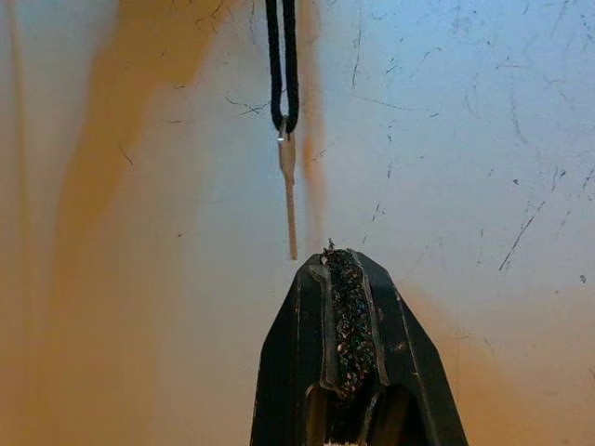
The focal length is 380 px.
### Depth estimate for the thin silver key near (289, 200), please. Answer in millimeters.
approximately 133 millimeters

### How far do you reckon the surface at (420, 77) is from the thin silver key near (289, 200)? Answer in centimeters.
approximately 5.8 centimeters

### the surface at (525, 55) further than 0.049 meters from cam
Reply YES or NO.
YES

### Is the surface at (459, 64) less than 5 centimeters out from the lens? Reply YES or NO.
NO

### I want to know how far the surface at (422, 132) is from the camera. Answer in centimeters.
approximately 11.5 centimeters

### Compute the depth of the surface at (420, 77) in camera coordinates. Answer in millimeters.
approximately 114 millimeters

